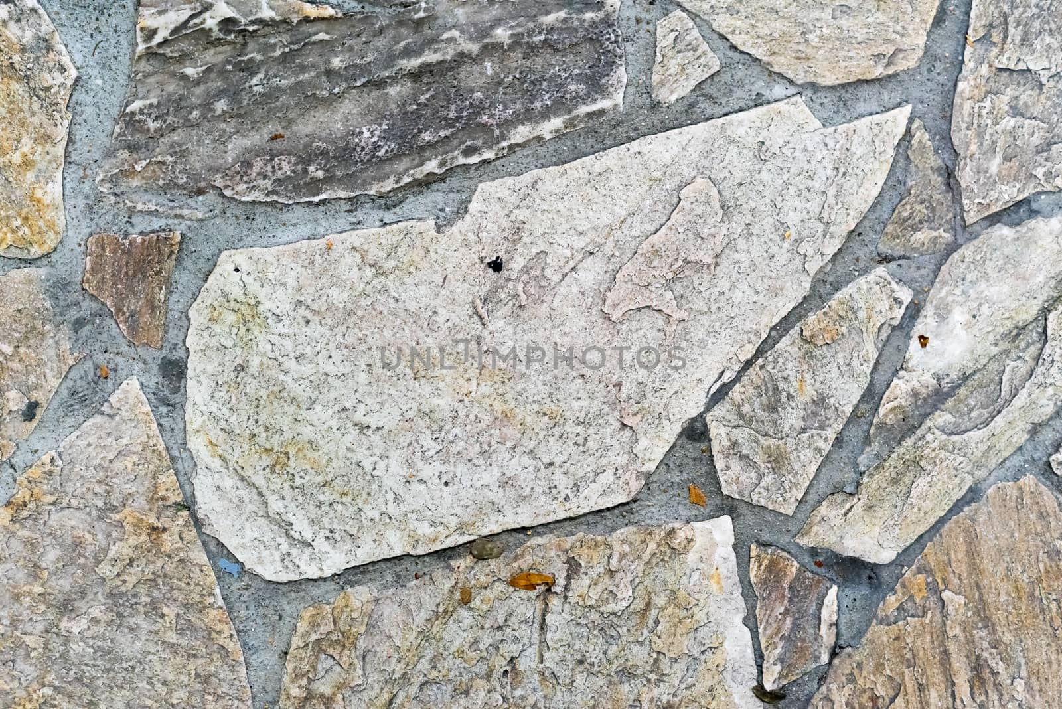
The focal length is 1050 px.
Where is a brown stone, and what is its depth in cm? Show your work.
Pixel: (791, 616)
Opposite edges: (780, 549), (801, 675)
Span in the image = sqrt((801 - 780)**2 + (675 - 549)**2) = 128 px
Physical span ~ 7.7 cm
Depth = focal length * physical span / span in the image = 1050 * 7.7 / 128 = 63.2 cm
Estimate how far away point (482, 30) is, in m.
0.585
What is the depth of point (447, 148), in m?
0.590
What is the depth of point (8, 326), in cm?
57.6
